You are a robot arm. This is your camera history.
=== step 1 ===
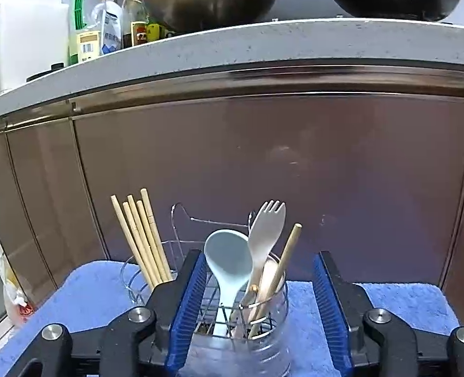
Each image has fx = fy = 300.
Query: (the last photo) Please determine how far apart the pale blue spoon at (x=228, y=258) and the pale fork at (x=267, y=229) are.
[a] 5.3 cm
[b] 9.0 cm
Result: a
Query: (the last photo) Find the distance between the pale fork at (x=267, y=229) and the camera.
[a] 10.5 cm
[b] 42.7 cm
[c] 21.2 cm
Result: c
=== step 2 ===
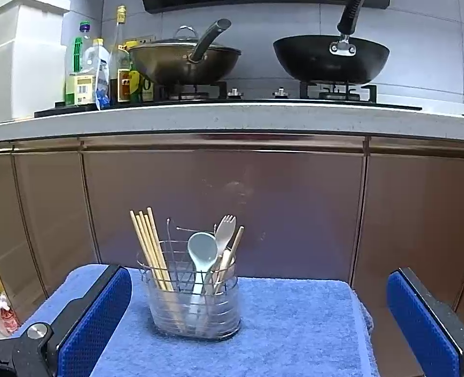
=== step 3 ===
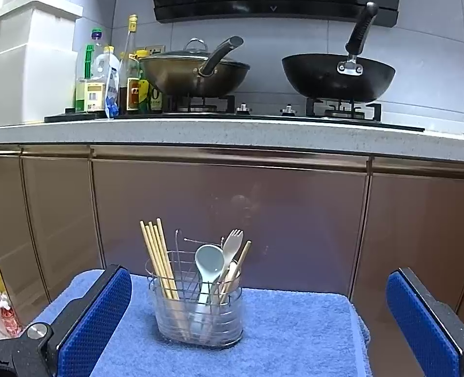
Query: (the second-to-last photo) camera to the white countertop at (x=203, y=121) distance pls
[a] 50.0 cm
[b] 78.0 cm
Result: a
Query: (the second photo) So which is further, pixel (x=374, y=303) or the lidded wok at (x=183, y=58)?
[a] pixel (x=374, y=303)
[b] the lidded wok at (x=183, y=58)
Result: b
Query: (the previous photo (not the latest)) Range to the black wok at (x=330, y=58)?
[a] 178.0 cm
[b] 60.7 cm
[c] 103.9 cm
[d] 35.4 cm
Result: b
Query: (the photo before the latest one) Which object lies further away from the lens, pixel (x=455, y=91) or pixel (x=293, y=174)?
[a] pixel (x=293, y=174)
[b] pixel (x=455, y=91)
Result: b
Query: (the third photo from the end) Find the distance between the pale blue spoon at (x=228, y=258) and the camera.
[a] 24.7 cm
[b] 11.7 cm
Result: a
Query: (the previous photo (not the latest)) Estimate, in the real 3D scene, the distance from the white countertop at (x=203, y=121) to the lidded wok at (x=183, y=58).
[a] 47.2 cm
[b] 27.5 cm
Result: b
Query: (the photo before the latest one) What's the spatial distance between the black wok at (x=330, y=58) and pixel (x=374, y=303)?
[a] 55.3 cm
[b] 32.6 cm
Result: a
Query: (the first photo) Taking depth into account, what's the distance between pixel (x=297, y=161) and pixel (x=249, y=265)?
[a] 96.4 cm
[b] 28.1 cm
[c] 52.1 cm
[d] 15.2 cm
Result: d
